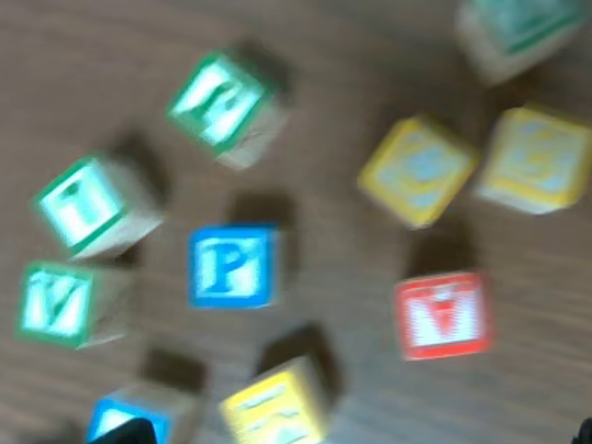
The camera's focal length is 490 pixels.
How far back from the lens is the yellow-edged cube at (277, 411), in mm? That's 188 mm.
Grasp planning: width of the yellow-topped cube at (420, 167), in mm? 32 mm wide.
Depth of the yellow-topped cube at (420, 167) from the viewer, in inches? 7.1 in or so.
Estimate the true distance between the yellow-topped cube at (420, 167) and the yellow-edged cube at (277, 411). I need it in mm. 106 mm or so.
